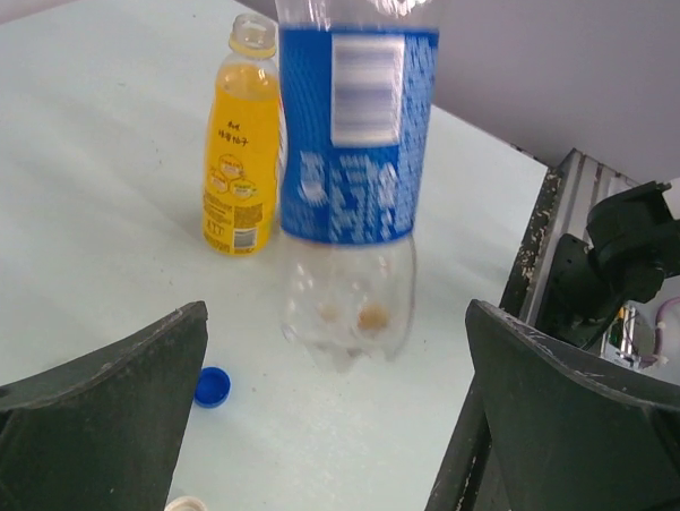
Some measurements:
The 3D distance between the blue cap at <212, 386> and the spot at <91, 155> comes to 290 millimeters.
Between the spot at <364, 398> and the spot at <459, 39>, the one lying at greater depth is the spot at <459, 39>.
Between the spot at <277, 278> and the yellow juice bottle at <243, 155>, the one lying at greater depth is the spot at <277, 278>.
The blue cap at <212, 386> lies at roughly 353 millimeters from the camera.
